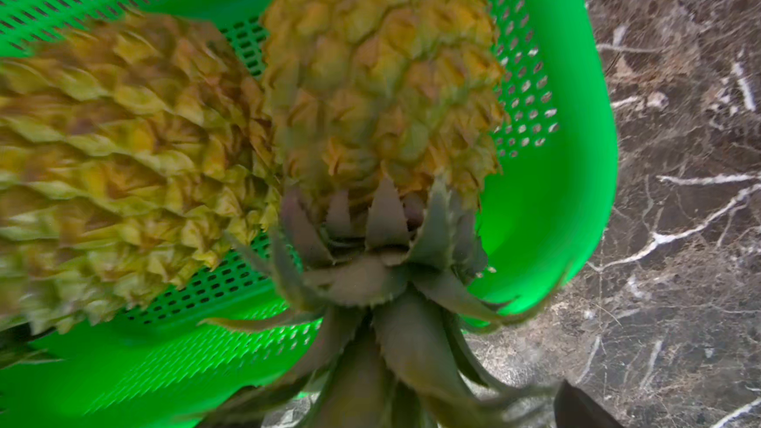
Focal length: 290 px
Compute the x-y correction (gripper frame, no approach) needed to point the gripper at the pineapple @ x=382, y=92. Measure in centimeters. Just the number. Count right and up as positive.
[-0.9, 8.4]

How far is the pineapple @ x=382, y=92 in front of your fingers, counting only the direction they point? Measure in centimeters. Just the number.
4.2

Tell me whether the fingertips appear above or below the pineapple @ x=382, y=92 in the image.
below

